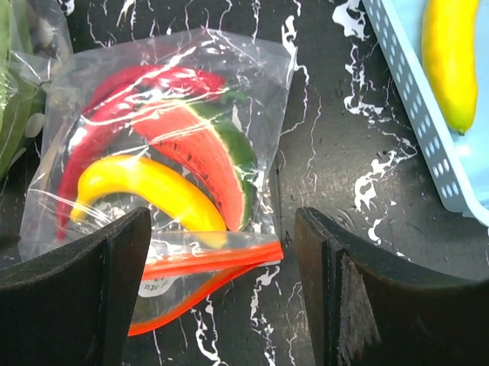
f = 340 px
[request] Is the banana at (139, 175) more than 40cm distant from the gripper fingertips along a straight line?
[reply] no
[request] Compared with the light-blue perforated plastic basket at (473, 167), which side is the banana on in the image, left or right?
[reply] left
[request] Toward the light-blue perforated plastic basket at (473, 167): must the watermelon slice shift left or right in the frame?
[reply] right
